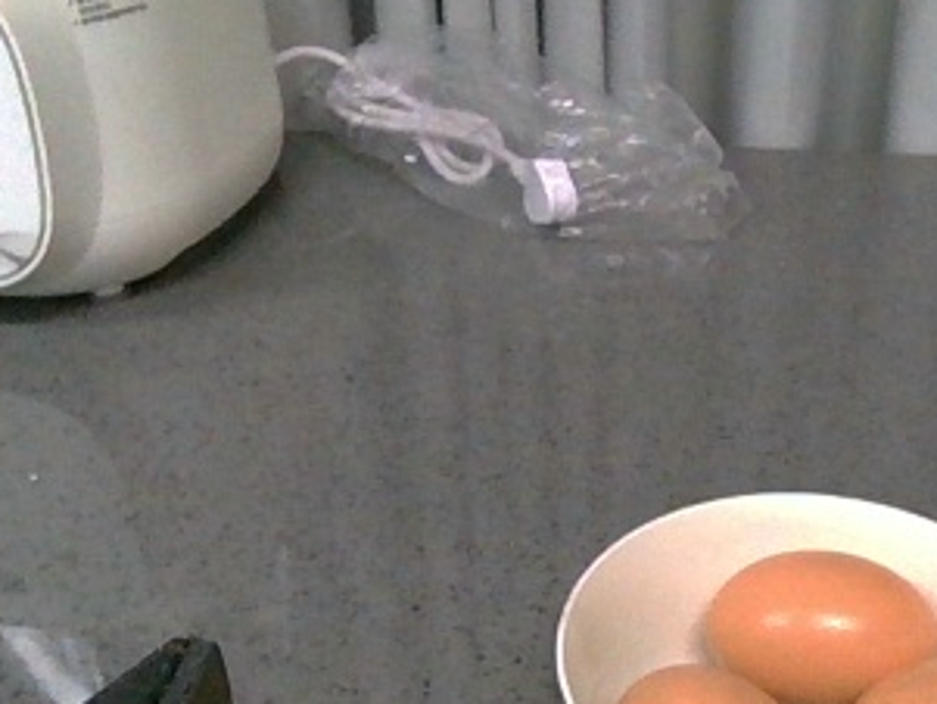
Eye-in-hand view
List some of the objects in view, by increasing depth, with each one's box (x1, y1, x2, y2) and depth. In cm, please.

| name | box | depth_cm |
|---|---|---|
| clear plastic bag | [280, 31, 744, 243] | 65.0 |
| white power cable | [277, 47, 529, 187] | 65.5 |

